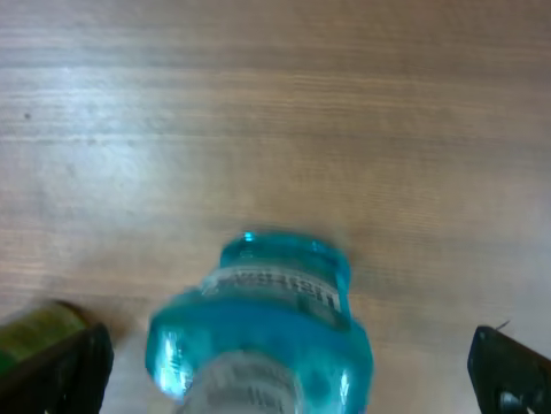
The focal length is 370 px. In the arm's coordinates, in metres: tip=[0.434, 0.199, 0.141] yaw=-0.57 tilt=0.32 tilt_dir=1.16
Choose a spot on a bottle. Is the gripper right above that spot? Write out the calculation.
Bottle: at (260, 346)
Going straight down, the gripper lands at: (295, 299)
Error right in the picture ≈ -0.010 m
Error up in the picture ≈ -0.009 m
Picture right, in the arm's axes = (cos(yaw), sin(yaw)) = (cos(-0.57), sin(-0.57)) = (0.842, -0.540)
Picture up, in the arm's axes = (-sin(yaw), cos(yaw)) = (0.540, 0.842)
Move = error right · picture right + error up · picture up = -0.010 · (0.842, -0.540) + (-0.009) · (0.540, 0.842) = (-0.013, -0.002) m
Goal = tip + move = (0.434, 0.199) + (-0.013, -0.002) = (0.421, 0.197) m
Length of the move = √((-0.013)² + (-0.002)²) = 0.013 m
Lined up (within 0.02 m)? 0.013 < 0.02, so yes
